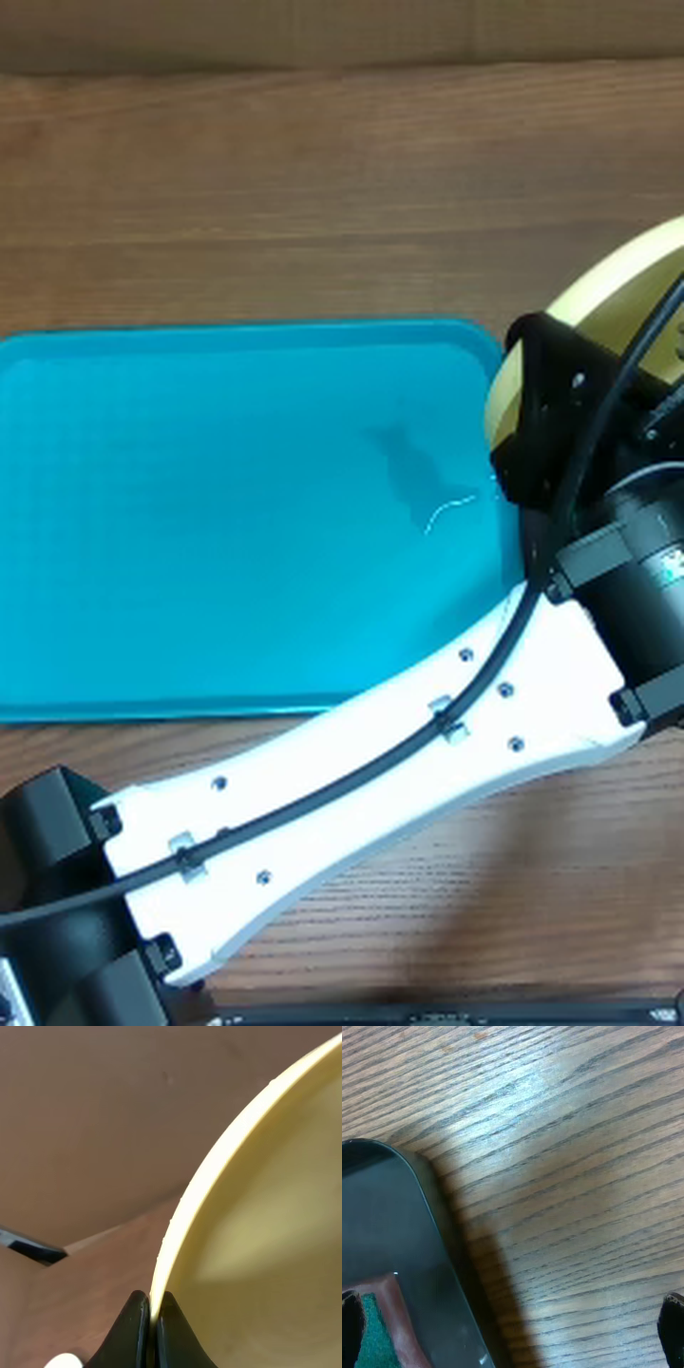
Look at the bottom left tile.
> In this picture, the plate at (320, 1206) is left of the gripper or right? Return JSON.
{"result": "right"}
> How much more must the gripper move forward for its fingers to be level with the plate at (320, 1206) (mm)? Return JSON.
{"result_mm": 13}
